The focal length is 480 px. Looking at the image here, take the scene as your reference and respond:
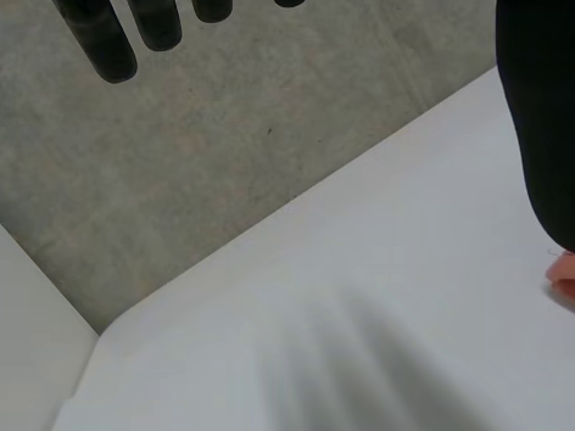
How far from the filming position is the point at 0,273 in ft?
1.858

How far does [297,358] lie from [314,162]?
38.4 centimetres

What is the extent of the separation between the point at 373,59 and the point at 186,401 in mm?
498

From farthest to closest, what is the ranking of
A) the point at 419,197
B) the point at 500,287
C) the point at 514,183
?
the point at 419,197 > the point at 514,183 > the point at 500,287

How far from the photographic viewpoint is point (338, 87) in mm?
659

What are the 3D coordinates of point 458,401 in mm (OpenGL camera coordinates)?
(84, -91, -236)

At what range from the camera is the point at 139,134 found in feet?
2.077

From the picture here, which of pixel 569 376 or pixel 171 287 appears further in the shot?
pixel 171 287

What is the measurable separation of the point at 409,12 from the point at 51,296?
61.5 centimetres

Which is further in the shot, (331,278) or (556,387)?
(331,278)

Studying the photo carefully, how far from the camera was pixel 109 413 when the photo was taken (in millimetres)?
440

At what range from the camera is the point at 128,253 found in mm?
672

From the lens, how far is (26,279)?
60.3cm

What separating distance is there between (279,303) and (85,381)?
0.262 metres

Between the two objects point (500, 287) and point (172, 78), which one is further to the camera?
point (172, 78)

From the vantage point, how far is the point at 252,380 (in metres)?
0.352

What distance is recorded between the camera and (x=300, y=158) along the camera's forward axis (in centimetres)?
67.7

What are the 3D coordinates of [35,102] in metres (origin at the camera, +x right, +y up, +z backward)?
(-0.317, 0.142, -0.603)

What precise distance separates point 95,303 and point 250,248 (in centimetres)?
24.7

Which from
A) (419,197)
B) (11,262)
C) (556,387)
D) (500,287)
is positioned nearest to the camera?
(556,387)

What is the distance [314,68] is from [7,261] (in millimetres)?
459

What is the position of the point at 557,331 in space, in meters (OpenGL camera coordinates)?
(0.135, -0.058, -0.237)

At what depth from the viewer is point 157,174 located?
65.0 centimetres
